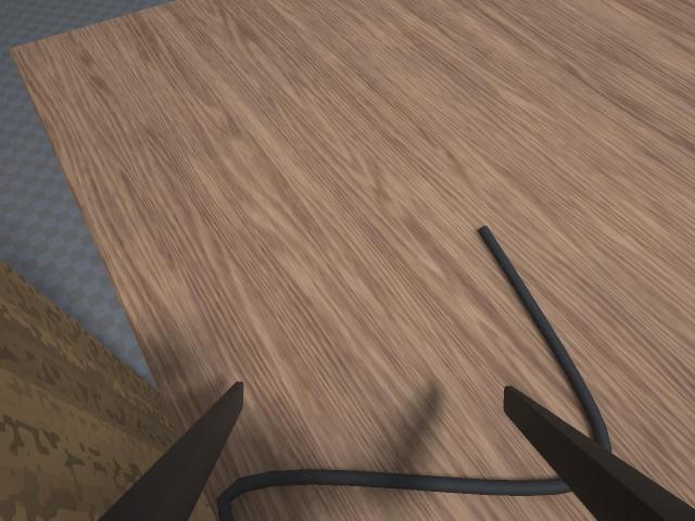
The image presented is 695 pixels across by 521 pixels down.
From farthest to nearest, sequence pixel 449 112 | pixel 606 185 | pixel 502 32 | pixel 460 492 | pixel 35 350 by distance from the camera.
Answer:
pixel 35 350
pixel 502 32
pixel 449 112
pixel 606 185
pixel 460 492

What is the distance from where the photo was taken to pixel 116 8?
1.780 meters

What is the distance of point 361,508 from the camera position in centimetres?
19.1

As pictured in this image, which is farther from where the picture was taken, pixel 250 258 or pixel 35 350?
pixel 35 350

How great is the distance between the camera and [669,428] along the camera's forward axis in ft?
0.694

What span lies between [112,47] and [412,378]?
14.04 inches

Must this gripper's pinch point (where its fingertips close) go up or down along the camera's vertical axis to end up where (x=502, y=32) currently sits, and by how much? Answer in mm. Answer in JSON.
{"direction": "up", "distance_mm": 252}

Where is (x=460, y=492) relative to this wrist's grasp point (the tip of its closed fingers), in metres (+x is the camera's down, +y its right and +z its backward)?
(0.048, 0.039, -0.022)

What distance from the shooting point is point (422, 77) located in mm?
353

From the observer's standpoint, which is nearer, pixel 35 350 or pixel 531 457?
pixel 531 457

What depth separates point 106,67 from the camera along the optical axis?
1.153 feet

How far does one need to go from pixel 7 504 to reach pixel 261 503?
22.6cm

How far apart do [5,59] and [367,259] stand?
6.400ft

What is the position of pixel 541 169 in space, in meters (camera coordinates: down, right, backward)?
(-0.061, 0.131, -0.301)

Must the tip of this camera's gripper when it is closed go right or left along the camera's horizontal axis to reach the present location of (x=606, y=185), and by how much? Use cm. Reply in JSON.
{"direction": "right", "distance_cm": 16.1}

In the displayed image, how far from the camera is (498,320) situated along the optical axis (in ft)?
0.788

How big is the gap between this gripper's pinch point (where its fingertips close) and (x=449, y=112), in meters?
0.238

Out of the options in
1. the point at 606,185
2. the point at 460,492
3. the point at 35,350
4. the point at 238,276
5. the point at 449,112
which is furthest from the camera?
the point at 35,350

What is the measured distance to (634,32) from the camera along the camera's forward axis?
1.290 ft

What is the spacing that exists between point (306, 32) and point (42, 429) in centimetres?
42.1

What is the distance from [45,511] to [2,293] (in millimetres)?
244

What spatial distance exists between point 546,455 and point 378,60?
1.054 feet

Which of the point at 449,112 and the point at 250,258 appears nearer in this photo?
the point at 250,258

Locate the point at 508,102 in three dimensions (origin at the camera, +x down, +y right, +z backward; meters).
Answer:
(-0.120, 0.123, -0.338)

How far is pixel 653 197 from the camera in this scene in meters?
0.290

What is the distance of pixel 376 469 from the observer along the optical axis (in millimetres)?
200

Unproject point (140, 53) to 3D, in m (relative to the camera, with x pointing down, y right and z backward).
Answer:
(-0.169, -0.169, -0.362)
